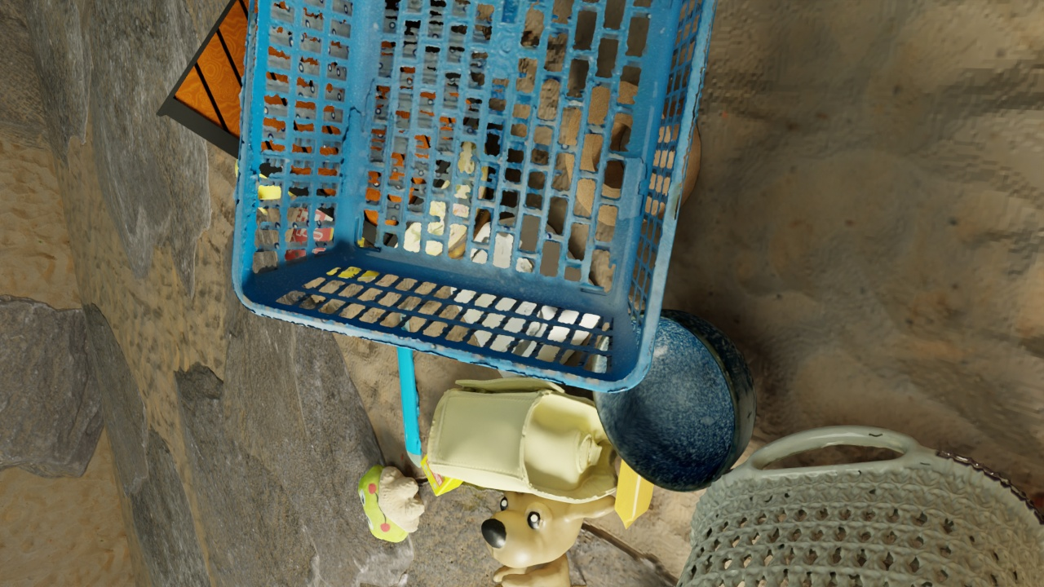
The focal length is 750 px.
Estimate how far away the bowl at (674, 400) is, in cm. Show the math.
Edges: (733, 343), (630, 467)
Physical size: about 10.3 cm
Size in the image = sqrt((733 - 630)^2 + (467 - 343)^2) = 161 px
Depth = focal length * physical size / size in the image = 750 * 10.3 / 161 = 48.0 cm
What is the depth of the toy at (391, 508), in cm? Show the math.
Edges: (391, 466), (391, 542)
Physical size: about 8.7 cm
Size in the image = 542 - 466 = 76 px
Depth = focal length * physical size / size in the image = 750 * 8.7 / 76 = 85.9 cm
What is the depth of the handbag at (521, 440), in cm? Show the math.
Edges: (431, 424), (615, 456)
Physical size: about 14.5 cm
Size in the image = sqrt((615 - 431)^2 + (456 - 424)^2) = 187 px
Depth = focal length * physical size / size in the image = 750 * 14.5 / 187 = 58.2 cm
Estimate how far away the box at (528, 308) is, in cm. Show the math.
Edges: (475, 235), (587, 339)
Physical size: about 11.7 cm
Size in the image = sqrt((587 - 475)^2 + (339 - 235)^2) = 153 px
Depth = focal length * physical size / size in the image = 750 * 11.7 / 153 = 57.4 cm
